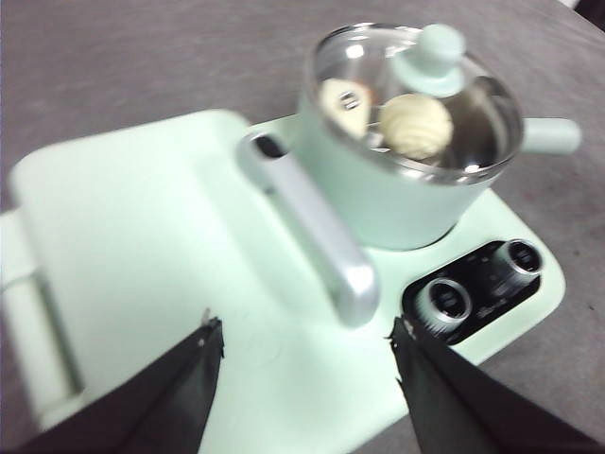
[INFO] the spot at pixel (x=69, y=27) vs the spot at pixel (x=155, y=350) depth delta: 10.5 inches
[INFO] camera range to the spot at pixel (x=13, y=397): 10.8 inches
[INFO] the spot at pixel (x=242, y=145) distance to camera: 10.7 inches
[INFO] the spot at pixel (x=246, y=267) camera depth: 10.2 inches
